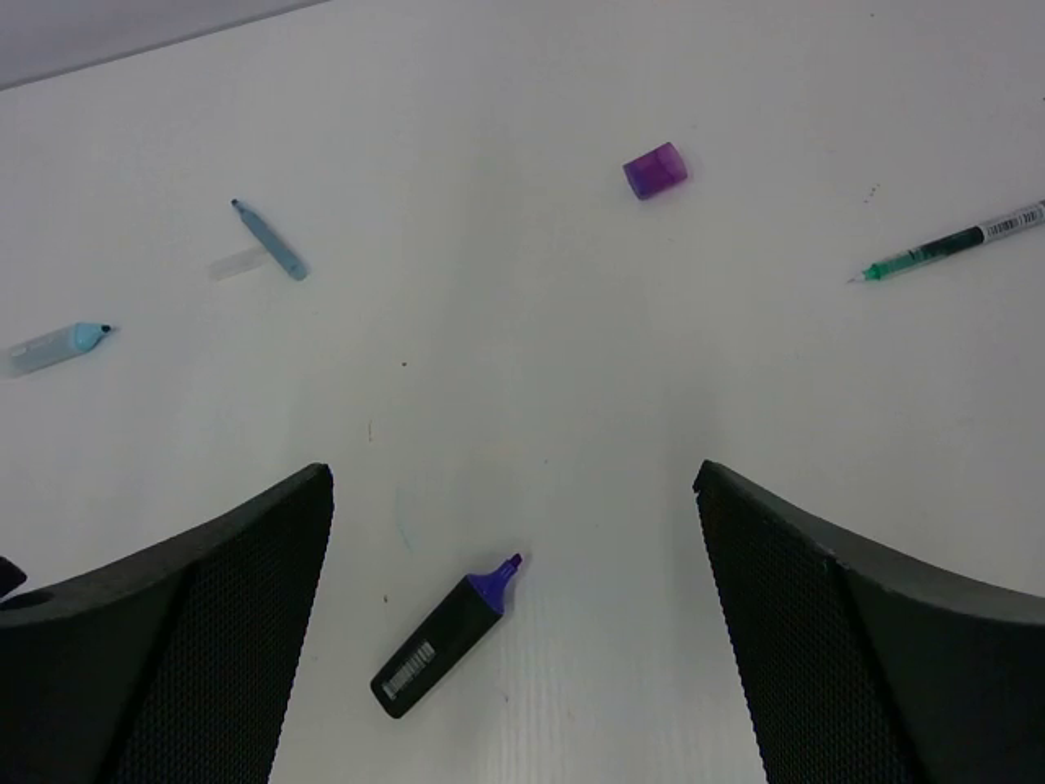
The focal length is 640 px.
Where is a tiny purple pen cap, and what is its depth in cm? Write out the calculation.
Pixel: (658, 170)
Edges: (629, 184), (680, 158)
Span in the image = sqrt((680 - 629)**2 + (184 - 158)**2) = 57 px
Actual span ~ 3.2 cm
Depth = focal length * actual span / span in the image = 640 * 3.2 / 57 = 35.9 cm
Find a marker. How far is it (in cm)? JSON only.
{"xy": [1024, 219], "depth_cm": 31.1}
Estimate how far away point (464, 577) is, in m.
0.333
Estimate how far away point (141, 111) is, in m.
0.568
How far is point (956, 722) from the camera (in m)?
0.063
